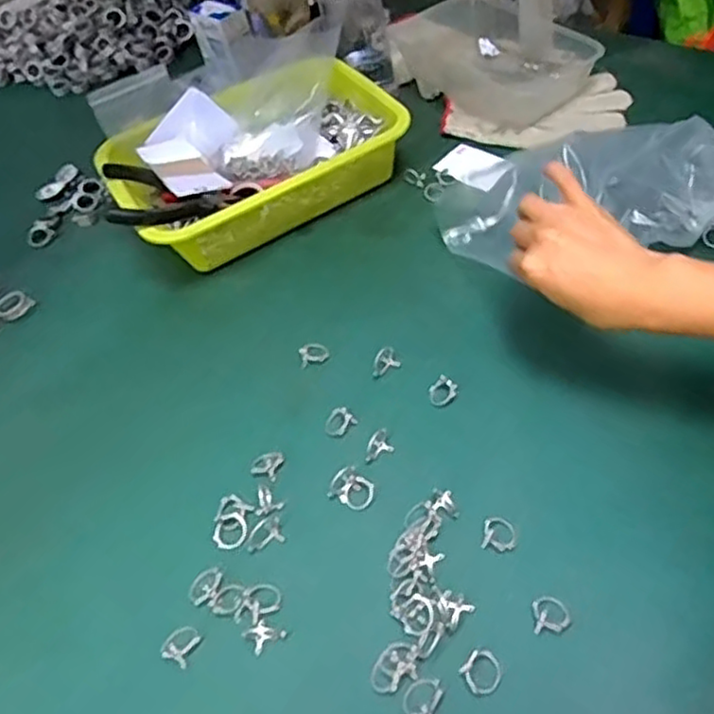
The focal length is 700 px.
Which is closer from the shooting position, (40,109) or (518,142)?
(518,142)

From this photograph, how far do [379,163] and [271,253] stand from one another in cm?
13.7

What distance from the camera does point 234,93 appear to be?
29.12 inches

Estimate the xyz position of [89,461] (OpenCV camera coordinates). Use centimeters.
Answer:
(-20.2, 7.7, 60.1)

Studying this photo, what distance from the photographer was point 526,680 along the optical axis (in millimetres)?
398

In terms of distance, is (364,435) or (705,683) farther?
(364,435)

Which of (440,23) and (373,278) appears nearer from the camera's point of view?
(373,278)

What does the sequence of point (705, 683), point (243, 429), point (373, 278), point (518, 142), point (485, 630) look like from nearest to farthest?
point (705, 683)
point (485, 630)
point (243, 429)
point (373, 278)
point (518, 142)

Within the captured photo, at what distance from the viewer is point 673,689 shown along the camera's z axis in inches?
14.84

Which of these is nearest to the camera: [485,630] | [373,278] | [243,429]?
[485,630]

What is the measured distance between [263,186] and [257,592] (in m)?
0.371

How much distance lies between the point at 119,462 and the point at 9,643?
138mm

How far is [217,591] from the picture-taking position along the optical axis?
478 mm

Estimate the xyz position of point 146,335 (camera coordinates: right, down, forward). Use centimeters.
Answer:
(-18.1, -2.3, 66.1)

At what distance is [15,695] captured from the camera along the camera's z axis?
0.473 meters

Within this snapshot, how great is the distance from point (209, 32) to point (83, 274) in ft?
1.036

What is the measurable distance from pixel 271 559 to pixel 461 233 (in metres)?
0.314

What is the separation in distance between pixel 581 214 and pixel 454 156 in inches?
12.52

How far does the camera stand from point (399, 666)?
1.379ft

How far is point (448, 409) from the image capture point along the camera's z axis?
0.525 metres

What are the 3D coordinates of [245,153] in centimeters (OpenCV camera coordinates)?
(-10.8, -20.6, 71.7)

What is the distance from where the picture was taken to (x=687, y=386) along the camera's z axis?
489 mm

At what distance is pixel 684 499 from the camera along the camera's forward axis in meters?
0.443
